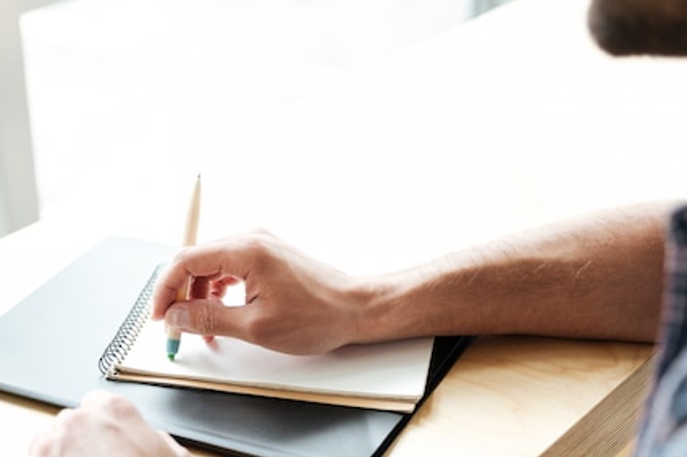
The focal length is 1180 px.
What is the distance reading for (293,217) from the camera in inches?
42.5

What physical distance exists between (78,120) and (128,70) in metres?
0.31

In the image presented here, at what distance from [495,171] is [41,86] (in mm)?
2029

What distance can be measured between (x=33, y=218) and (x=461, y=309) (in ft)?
2.63

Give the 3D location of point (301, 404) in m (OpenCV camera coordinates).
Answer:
(-0.03, 0.12, 0.83)

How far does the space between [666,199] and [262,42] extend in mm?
2746

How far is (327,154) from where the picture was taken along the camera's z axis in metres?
1.22

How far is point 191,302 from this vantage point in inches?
33.9

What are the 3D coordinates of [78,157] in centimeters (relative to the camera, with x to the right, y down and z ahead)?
(-64, -17, 283)

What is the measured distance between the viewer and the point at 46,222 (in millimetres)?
1092

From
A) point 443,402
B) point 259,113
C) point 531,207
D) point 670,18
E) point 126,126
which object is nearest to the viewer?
point 670,18

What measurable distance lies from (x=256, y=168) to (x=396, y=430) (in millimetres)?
438

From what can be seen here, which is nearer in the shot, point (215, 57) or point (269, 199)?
point (269, 199)

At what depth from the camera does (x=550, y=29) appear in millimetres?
1571

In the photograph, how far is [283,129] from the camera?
128 cm

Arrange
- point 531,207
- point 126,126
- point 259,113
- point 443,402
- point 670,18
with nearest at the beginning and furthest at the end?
point 670,18 → point 443,402 → point 531,207 → point 259,113 → point 126,126

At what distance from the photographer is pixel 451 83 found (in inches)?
55.2

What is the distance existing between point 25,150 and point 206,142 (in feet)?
1.07

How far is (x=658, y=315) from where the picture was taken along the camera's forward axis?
3.06ft

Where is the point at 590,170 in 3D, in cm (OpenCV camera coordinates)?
(25, -6, 119)

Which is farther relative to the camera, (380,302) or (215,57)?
(215,57)

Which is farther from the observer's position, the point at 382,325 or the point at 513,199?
the point at 513,199

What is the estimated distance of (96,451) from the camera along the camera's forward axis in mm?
743
